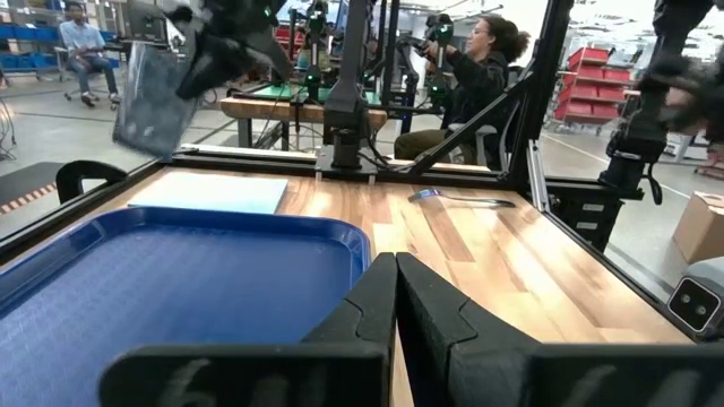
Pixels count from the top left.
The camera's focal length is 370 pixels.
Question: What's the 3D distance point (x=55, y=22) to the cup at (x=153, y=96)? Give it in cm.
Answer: 560.5 centimetres.

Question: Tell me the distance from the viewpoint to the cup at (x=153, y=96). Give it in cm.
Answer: 40.2 centimetres.

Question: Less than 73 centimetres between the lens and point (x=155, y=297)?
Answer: Yep.

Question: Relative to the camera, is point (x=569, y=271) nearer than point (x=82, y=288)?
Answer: Nope.

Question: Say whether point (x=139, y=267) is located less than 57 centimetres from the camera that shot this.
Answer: Yep.

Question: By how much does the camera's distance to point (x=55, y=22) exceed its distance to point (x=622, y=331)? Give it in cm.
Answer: 393.8 centimetres.

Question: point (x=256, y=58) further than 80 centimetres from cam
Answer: Nope.

